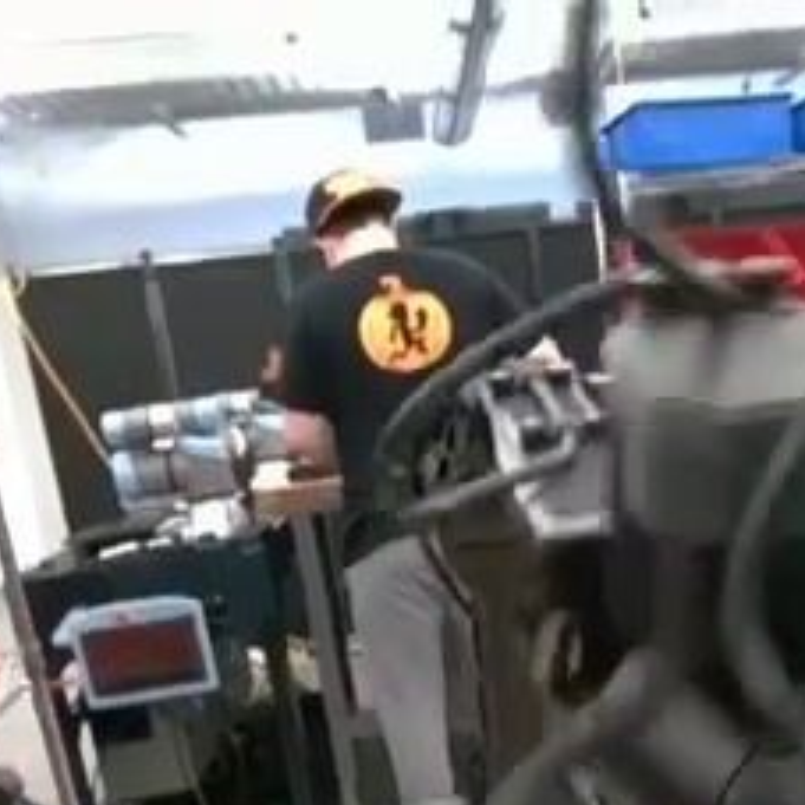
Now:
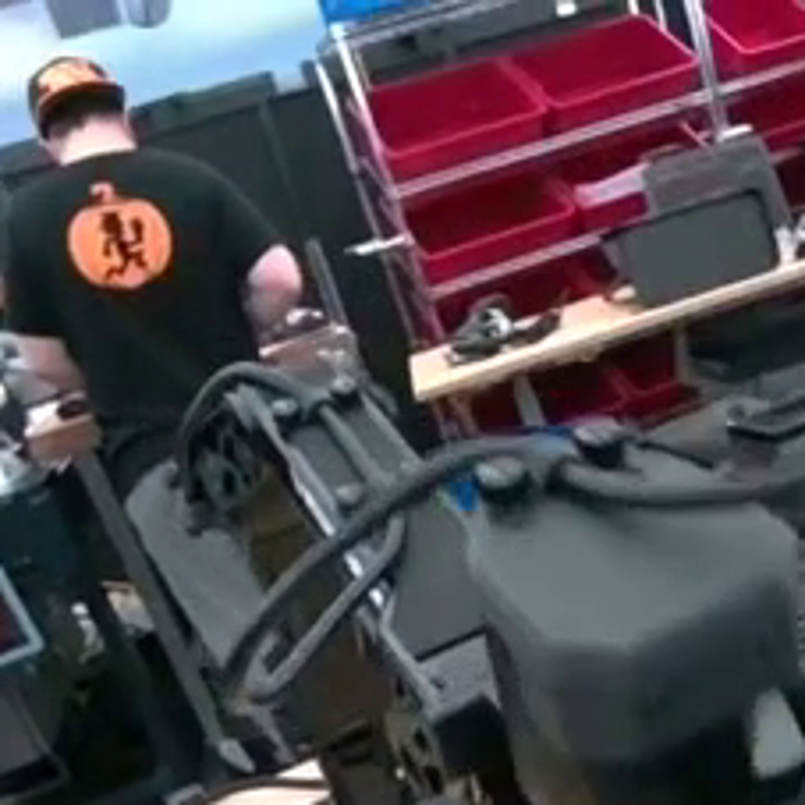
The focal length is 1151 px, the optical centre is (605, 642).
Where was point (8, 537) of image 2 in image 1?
[214, 577]
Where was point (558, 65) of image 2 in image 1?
out of view
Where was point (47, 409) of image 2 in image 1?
[277, 467]
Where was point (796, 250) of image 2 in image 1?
out of view
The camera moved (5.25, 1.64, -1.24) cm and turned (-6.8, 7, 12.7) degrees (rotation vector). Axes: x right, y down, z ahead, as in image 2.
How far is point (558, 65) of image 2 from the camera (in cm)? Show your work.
Same point in image 1: out of view, so can't triangulate
Estimated depth ≈ 363.8 cm
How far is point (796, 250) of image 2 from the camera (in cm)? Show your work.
Same point in image 1: out of view, so can't triangulate
Estimated depth ≈ 325.2 cm
